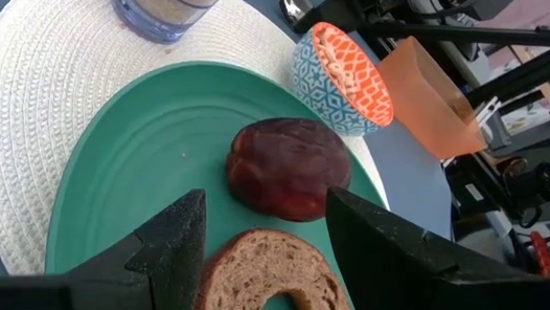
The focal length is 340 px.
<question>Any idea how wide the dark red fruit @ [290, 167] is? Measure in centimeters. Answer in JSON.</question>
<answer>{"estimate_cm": 7.7}</answer>
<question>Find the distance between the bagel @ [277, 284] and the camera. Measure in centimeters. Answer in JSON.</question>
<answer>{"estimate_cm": 18.8}</answer>
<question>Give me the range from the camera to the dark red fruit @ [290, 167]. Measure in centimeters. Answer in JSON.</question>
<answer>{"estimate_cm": 19.9}</answer>
